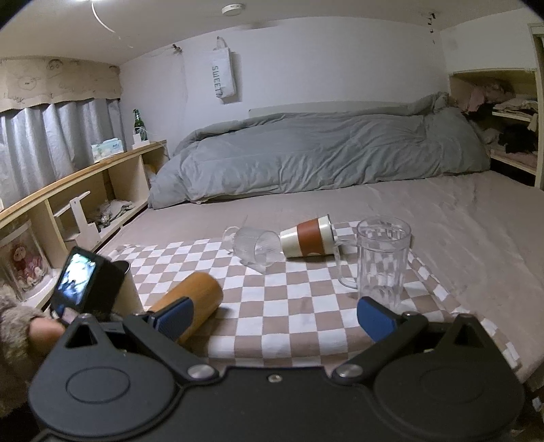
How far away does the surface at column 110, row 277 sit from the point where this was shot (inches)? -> 7.5 in
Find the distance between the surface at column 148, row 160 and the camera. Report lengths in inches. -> 56.8 in
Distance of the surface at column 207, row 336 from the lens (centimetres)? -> 34.6 cm
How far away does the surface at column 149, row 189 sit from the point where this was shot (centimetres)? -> 121.7 cm
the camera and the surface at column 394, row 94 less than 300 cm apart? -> Yes
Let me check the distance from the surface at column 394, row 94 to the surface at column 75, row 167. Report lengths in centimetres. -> 186.1 cm
